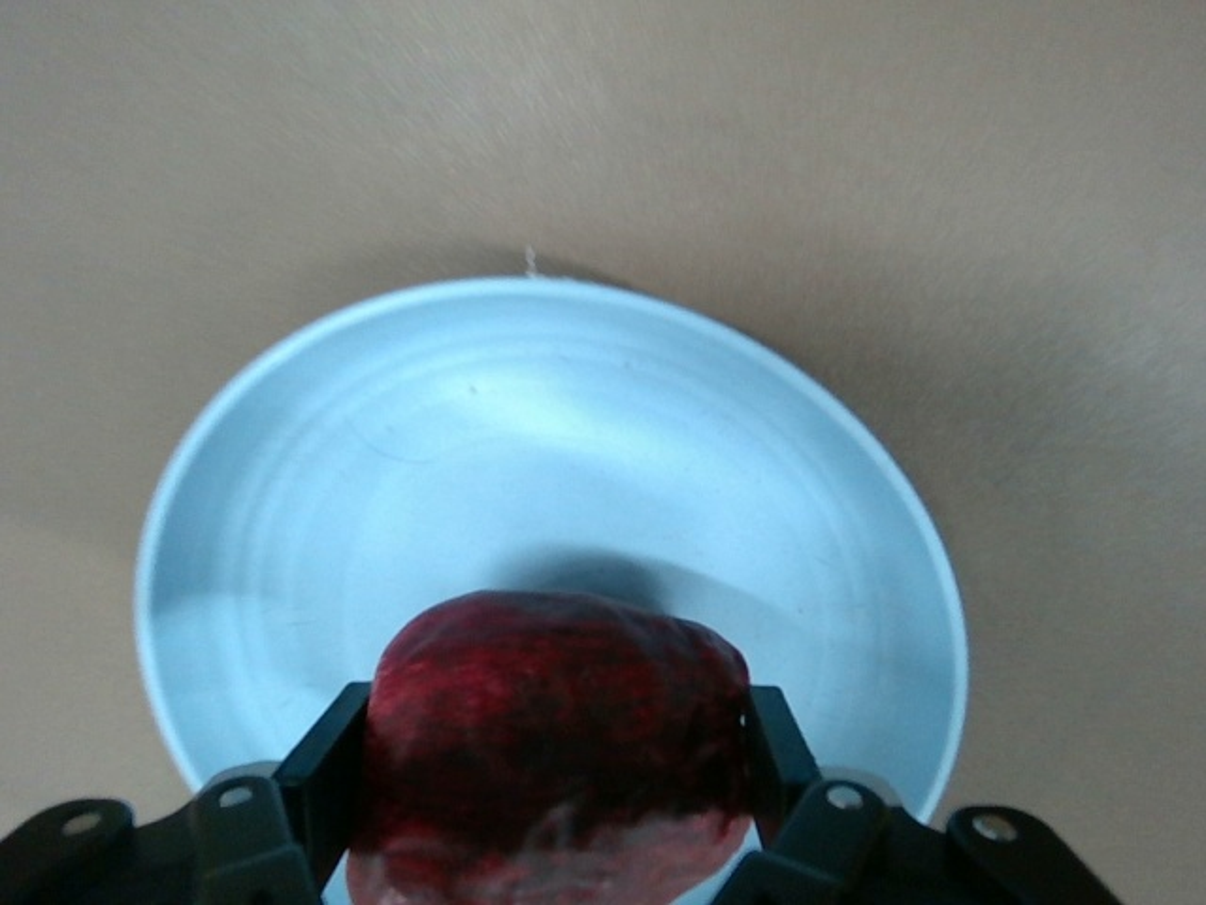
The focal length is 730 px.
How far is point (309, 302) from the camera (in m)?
0.177
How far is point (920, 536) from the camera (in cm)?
16.2
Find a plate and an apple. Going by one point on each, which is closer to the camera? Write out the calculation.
Plate: at (445, 442), depth ≈ 17.8 cm
Apple: at (554, 749), depth ≈ 13.0 cm
Compare the depths: 13.0 < 17.8
Closer to the camera: apple
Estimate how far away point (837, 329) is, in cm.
16.8
